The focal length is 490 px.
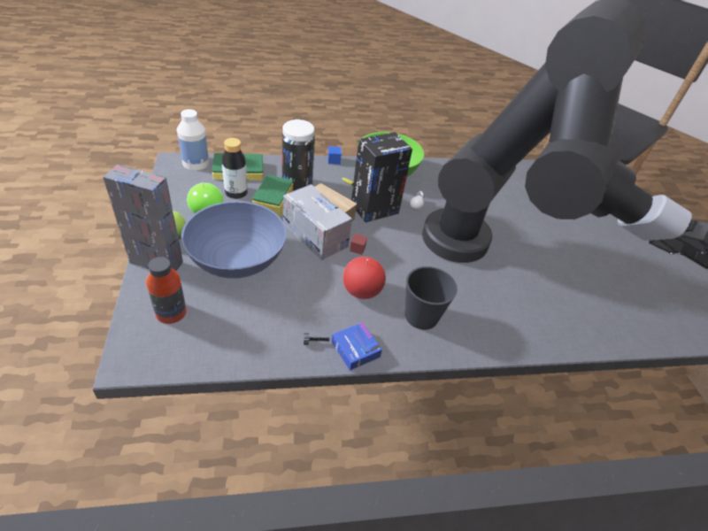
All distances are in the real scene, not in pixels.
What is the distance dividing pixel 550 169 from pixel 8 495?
4.466 ft

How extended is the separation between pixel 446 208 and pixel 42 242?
4.956ft

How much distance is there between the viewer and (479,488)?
287 mm

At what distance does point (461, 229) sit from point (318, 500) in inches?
28.17

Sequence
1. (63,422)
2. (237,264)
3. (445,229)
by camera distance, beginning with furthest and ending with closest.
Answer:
1. (63,422)
2. (445,229)
3. (237,264)

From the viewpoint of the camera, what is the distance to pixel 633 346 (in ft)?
2.770

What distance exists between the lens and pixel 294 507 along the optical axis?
0.269 metres

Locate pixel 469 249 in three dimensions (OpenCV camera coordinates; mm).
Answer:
(219, -31, 927)

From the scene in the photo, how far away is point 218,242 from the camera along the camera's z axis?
0.908 meters

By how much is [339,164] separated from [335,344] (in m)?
0.521

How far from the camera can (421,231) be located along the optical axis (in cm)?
100.4

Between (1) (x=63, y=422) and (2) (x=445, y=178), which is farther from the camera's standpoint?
(1) (x=63, y=422)

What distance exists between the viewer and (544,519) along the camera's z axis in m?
0.313

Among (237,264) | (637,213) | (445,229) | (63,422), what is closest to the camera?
(637,213)

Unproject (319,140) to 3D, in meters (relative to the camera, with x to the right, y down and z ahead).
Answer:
(-0.168, -0.616, 2.401)

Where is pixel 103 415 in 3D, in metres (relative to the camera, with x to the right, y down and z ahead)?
(-0.673, 0.402, 1.309)

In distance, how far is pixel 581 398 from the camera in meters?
1.502

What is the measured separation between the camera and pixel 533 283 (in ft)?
3.048

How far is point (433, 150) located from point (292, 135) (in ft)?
5.296

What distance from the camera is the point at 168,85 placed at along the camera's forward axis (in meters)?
2.635

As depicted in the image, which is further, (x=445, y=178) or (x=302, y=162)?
(x=302, y=162)

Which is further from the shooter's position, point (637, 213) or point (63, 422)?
point (63, 422)

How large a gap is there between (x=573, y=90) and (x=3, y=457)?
1.470 metres
